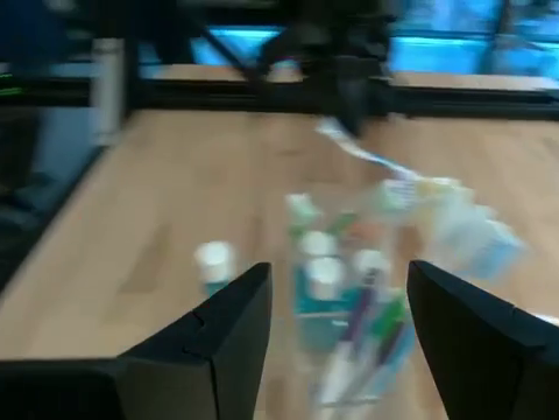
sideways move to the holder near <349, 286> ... right by 1.5 centimetres
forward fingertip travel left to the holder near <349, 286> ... 11.7 centimetres
